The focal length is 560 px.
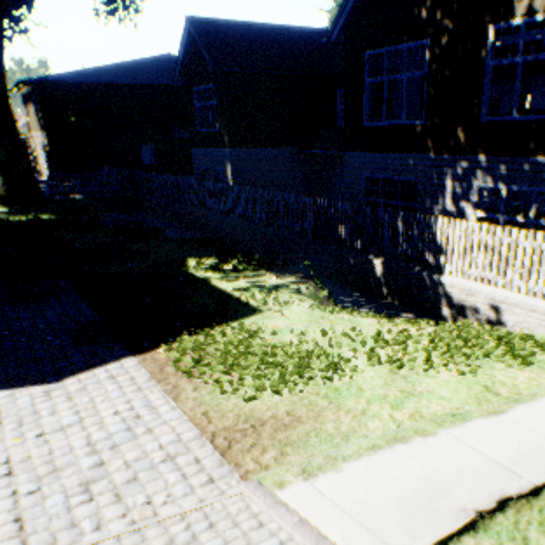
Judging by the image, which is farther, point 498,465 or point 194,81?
point 194,81

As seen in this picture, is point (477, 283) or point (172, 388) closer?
point (172, 388)

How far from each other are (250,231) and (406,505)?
17.8m

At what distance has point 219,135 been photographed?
29657 mm

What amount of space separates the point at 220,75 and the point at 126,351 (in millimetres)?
22161

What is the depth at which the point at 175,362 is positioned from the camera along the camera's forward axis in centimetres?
823

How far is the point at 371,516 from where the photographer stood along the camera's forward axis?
4.32 meters

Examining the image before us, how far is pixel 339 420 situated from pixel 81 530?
117 inches

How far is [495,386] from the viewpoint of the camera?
692 cm

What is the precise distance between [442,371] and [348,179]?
13441mm

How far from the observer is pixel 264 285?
1243 cm

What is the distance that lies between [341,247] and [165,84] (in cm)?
3770

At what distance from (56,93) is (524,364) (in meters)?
45.8

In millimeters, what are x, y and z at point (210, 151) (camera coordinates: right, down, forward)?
(-3075, -5939, 30963)

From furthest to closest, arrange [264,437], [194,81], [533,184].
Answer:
1. [194,81]
2. [533,184]
3. [264,437]

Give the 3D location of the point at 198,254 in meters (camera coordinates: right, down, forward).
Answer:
(-2.06, -0.39, 16.47)

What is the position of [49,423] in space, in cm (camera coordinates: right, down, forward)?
(-257, 178, 648)

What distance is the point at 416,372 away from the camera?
24.5 ft

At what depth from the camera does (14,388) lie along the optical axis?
24.7 feet

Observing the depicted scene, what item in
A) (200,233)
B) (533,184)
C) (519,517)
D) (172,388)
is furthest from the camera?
(200,233)

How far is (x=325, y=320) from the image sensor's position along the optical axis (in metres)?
9.89

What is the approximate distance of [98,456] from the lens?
18.6ft

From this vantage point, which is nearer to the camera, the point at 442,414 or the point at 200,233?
the point at 442,414
